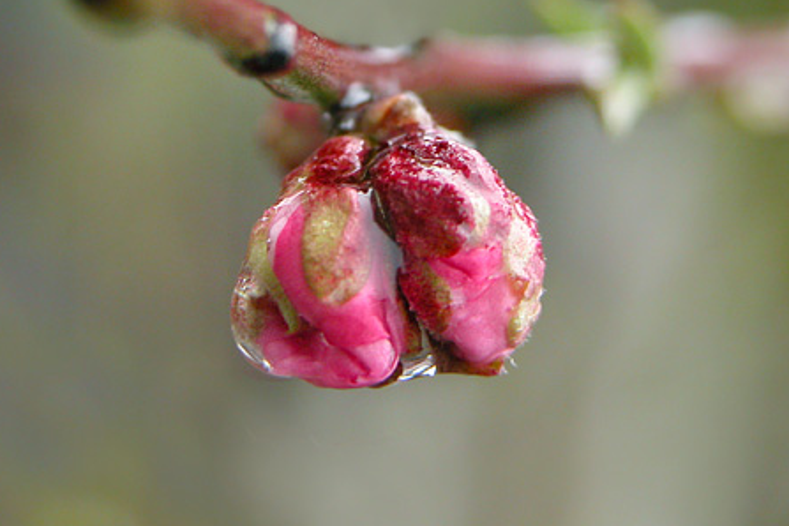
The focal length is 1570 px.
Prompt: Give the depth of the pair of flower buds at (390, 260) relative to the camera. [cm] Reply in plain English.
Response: The pair of flower buds at (390, 260) has a depth from the camera of 8.5 cm.

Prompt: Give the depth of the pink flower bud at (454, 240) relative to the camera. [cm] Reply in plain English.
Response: The pink flower bud at (454, 240) has a depth from the camera of 8.3 cm.

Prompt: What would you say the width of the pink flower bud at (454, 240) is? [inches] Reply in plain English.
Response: To fit around the pink flower bud at (454, 240), the fingers should spread 0.3 in.

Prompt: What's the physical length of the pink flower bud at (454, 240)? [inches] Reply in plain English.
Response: The estimated length of the pink flower bud at (454, 240) is 0.6 in.

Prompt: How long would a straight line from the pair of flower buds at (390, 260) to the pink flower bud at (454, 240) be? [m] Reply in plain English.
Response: The pink flower bud at (454, 240) lies at a distance from the pair of flower buds at (390, 260) of about 0.004 m.

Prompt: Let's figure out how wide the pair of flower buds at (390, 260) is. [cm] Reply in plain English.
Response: The real-world width of the pair of flower buds at (390, 260) is close to 1.7 cm.

